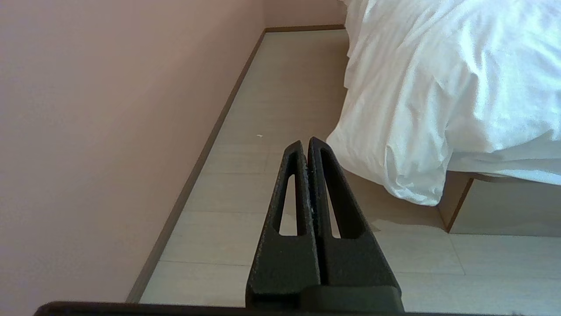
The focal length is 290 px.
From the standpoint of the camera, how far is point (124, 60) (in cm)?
71.0

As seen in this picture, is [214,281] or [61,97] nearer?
[61,97]

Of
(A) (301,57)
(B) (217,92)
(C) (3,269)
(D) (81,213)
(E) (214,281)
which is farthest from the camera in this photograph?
(A) (301,57)

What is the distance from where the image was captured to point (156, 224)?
0.858 m

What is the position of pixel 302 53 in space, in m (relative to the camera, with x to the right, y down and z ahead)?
(0.137, -0.794, 2.083)

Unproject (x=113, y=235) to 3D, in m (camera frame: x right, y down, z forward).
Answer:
(-0.406, 0.172, 0.677)

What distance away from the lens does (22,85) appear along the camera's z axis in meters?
0.462

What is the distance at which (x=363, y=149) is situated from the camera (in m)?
0.588

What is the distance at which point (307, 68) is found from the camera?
6.119ft

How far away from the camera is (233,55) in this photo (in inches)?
63.40

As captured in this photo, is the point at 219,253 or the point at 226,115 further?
the point at 226,115

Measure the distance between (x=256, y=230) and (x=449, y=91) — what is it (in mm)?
659

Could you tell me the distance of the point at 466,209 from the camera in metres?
0.777

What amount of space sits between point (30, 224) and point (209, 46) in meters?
1.001

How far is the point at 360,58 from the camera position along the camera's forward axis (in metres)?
0.717

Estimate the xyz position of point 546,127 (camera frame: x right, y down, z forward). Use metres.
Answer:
(0.421, -0.057, 0.458)

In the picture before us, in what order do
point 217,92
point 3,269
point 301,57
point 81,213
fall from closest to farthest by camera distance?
1. point 3,269
2. point 81,213
3. point 217,92
4. point 301,57

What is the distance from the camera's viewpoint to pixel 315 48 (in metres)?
2.143

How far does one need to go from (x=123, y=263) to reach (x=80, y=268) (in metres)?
0.140

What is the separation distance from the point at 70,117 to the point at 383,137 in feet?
1.999

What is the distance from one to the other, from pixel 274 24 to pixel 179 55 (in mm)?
1864

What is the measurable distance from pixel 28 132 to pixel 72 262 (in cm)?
26.3

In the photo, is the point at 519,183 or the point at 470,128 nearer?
the point at 470,128
